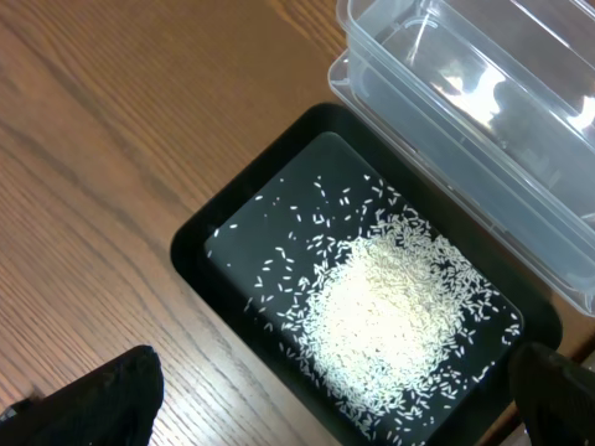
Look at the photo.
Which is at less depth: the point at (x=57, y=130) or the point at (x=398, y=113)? The point at (x=398, y=113).
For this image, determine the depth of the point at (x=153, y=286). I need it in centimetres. Approx. 34.6 cm.
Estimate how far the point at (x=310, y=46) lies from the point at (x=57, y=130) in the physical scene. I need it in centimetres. Approx. 23.9 cm.
